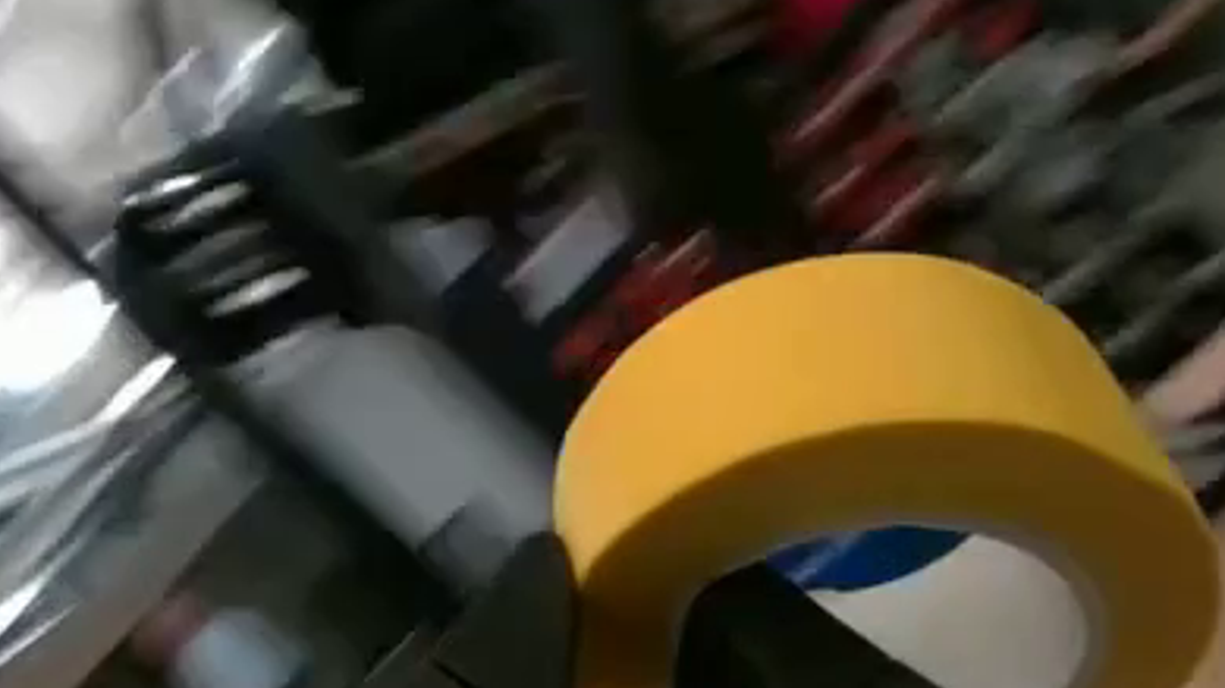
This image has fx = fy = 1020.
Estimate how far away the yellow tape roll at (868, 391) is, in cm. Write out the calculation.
Actual size ≈ 5.2 cm
Edges: (569, 546), (1178, 483)
Size in pixels = √((1178 - 569)² + (546 - 483)²) = 612 px
Distance = focal length × actual size / size in pixels = 1020 × 5.2 / 612 = 8.7 cm
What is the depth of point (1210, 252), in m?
2.059
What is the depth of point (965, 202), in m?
2.146
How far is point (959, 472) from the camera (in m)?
0.085
